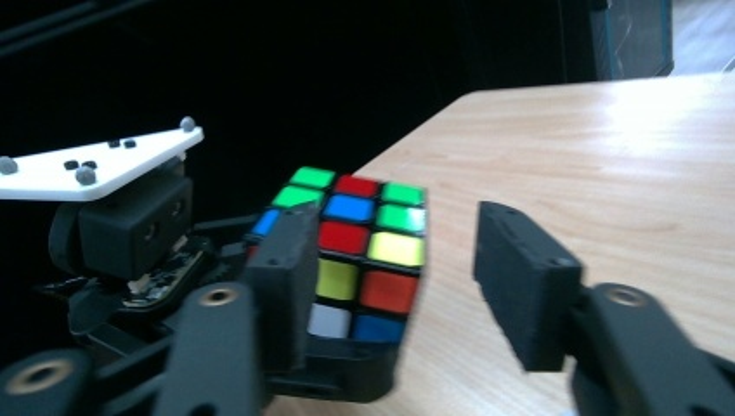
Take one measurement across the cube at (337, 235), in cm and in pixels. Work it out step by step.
True span ~ 6.6 cm
Edges: (319, 337), (349, 173)
Apparent span = sqrt((349 - 319)**2 + (337 - 173)**2) = 167 px
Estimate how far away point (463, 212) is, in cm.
35.7
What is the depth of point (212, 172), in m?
0.983
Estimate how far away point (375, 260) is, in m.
0.120
